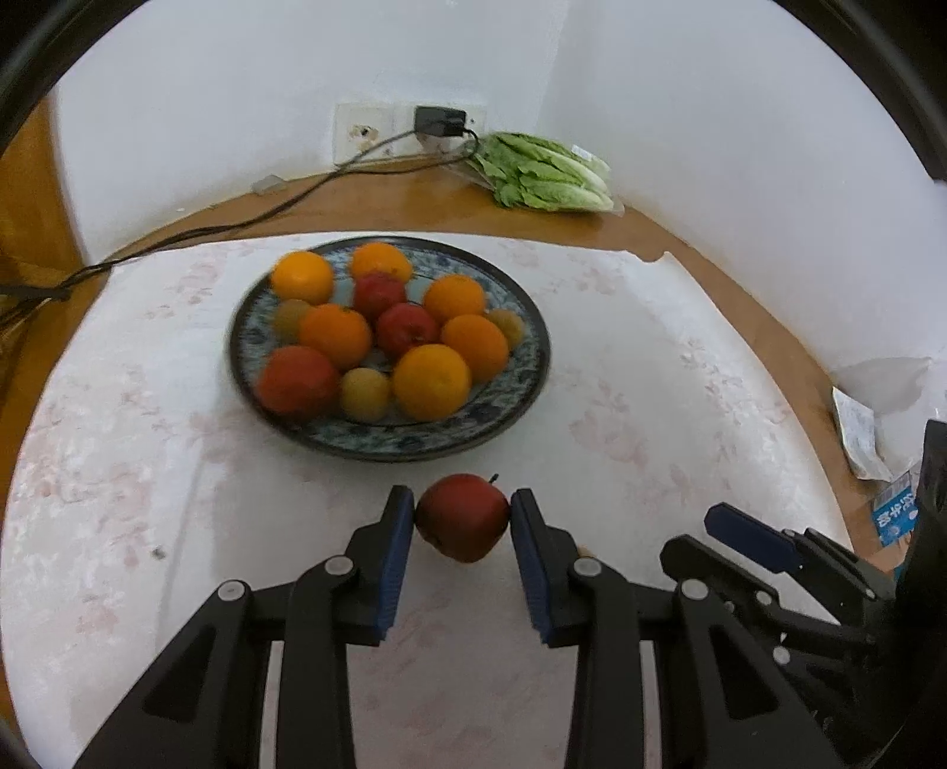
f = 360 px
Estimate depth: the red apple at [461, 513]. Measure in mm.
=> 108 mm
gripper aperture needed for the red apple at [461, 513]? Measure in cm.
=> 2.8 cm
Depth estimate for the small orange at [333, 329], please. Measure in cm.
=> 15.3 cm
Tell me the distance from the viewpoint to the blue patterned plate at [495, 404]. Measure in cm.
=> 17.2 cm
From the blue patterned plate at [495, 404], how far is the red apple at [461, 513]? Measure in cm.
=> 7.4 cm
